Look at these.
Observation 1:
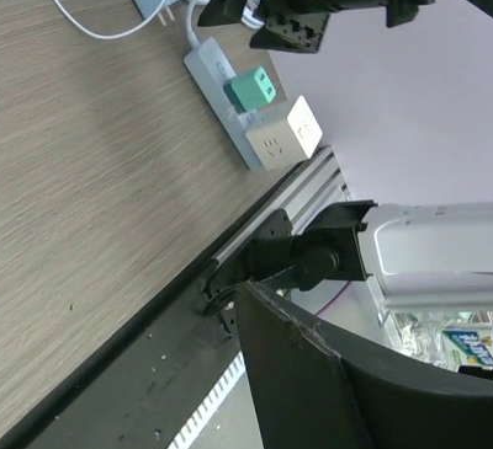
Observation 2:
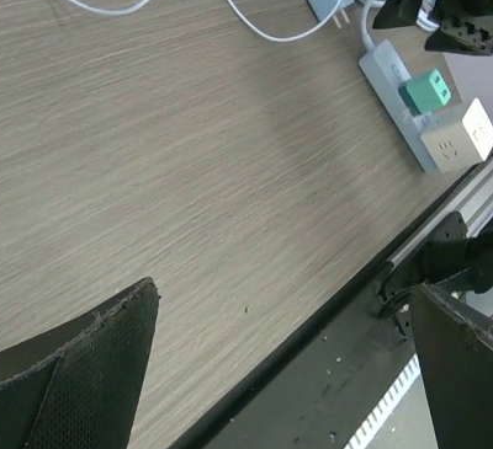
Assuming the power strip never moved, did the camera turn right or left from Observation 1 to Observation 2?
left

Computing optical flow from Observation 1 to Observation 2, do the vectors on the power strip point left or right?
right

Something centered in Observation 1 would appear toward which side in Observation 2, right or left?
right

